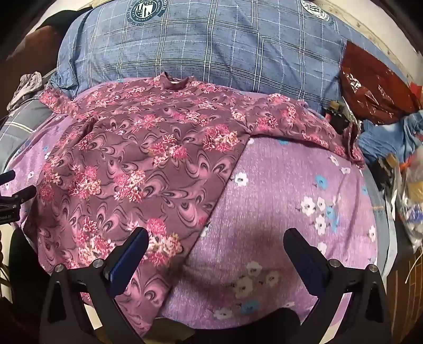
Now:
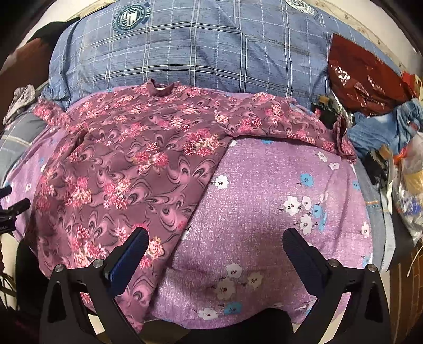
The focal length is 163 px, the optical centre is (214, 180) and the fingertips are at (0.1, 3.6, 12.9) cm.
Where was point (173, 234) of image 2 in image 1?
[193, 231]
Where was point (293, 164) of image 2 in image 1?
[308, 166]
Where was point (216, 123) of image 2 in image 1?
[233, 120]
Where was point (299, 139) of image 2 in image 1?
[314, 141]
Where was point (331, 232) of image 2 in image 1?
[342, 234]
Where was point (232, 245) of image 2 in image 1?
[251, 244]
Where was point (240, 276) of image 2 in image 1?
[259, 275]
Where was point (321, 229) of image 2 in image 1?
[334, 231]
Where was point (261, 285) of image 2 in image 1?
[277, 283]
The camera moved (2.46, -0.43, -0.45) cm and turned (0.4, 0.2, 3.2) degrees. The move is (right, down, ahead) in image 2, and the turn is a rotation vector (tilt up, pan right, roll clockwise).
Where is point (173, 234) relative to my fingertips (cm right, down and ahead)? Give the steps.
Match in image 1: (193, 231)
Lens distortion: too large to triangulate
Depth ≈ 17.0 cm
Right of the camera ≈ -4.5 cm
Down from the camera ≈ 6.0 cm
Offset = (right, down, depth) - fingertips = (-4.5, 6.0, 17.0) - (0.1, 3.6, 12.9) = (-4.6, 2.4, 4.1) cm
Is that point where the fingertips would close? no
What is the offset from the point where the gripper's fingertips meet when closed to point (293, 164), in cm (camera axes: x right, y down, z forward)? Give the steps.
Match in image 1: (308, 166)
Lens distortion: too large to triangulate
Depth ≈ 23.3 cm
Right of the camera ≈ 12.3 cm
Down from the camera ≈ -2.5 cm
Offset = (right, down, depth) - fingertips = (12.3, -2.5, 23.3) - (0.1, 3.6, 12.9) = (12.2, -6.1, 10.4) cm
Is that point where the fingertips would close? no
